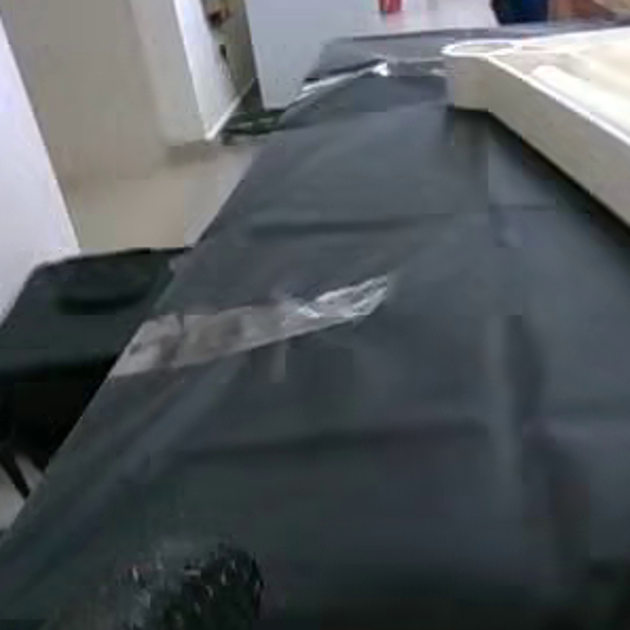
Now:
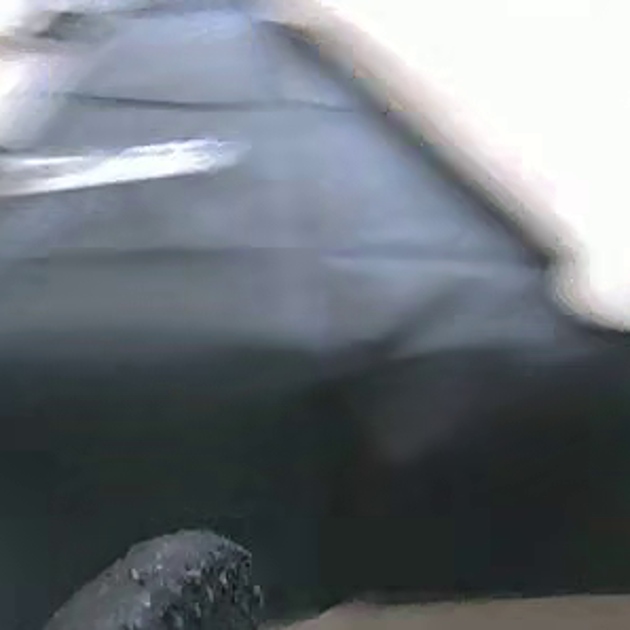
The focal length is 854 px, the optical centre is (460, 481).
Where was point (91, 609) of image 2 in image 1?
on the gripper
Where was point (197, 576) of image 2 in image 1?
on the gripper
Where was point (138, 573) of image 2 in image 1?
on the gripper
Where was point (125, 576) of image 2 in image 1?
on the gripper
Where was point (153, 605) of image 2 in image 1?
on the gripper
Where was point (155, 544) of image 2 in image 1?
on the gripper
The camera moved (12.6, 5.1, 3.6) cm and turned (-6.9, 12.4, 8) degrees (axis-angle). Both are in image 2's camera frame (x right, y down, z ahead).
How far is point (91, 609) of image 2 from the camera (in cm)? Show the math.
In image 1: it moves with the camera, so can't triangulate
Estimated depth ~ 7.3 cm
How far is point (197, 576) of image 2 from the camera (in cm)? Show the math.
In image 1: it moves with the camera, so can't triangulate
Estimated depth ~ 8.3 cm
